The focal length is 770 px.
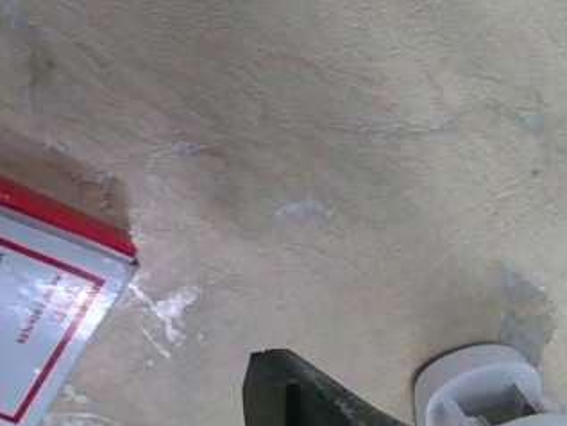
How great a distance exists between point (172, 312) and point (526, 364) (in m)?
0.089

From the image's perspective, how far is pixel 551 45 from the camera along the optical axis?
17.4 cm

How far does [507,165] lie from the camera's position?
185 mm

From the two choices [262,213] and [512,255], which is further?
[512,255]

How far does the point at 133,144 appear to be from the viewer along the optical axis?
0.511ft

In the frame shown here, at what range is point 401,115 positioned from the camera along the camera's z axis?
171 millimetres

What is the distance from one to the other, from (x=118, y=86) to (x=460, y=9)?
0.069 meters

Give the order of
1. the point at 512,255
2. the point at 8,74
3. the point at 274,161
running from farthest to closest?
the point at 512,255 > the point at 274,161 > the point at 8,74

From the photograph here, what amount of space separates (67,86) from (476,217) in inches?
3.88

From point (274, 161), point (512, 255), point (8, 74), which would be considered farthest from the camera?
point (512, 255)

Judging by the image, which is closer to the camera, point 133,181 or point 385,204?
point 133,181

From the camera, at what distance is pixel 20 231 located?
0.143 metres

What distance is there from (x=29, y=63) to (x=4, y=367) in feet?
0.211

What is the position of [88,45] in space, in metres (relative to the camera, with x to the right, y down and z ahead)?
(-0.037, -0.032, 0.144)

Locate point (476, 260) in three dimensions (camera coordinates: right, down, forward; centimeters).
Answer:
(4.4, 1.1, 19.5)

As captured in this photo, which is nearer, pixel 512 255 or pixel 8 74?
pixel 8 74

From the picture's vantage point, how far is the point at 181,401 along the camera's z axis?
0.629 feet

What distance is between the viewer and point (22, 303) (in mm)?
150

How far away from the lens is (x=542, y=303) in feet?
0.682

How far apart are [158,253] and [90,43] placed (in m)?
0.049

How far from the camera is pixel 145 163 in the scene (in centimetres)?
15.9

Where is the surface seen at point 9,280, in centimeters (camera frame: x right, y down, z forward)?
(-5.5, 1.3, 14.7)

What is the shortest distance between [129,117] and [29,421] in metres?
0.072
